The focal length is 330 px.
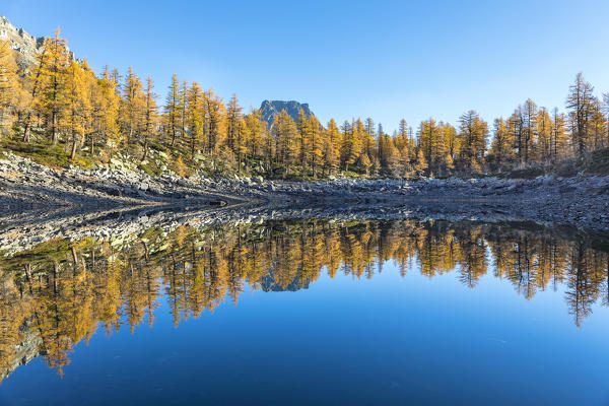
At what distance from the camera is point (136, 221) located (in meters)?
28.2

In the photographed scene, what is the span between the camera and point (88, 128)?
158ft

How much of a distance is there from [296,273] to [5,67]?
170ft

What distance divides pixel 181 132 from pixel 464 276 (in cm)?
7038

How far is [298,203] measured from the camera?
2264 inches

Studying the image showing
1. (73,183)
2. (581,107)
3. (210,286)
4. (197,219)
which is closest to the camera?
(210,286)

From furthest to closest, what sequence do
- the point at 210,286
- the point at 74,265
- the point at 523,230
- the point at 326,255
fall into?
the point at 523,230, the point at 326,255, the point at 74,265, the point at 210,286

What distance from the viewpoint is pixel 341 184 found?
65625 mm

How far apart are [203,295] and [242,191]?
45.8 meters

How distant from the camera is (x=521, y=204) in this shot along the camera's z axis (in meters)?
48.7

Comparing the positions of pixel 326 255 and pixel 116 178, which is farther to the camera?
pixel 116 178

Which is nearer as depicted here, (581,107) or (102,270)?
(102,270)

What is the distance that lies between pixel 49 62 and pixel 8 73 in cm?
609

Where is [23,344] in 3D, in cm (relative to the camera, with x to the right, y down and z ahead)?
(-585, 295, 679)

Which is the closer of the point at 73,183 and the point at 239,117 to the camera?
the point at 73,183

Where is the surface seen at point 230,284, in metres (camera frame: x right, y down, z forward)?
(-2.55, 2.83, 11.30)

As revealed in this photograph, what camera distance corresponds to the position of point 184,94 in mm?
67188

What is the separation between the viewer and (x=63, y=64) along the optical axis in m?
48.4

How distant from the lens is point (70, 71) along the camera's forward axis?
47562 mm

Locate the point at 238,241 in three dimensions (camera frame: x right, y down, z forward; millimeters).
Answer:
(-3983, 2280, 19531)

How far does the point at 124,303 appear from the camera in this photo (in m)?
9.19

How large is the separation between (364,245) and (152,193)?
123ft

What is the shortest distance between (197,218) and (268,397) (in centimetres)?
2856
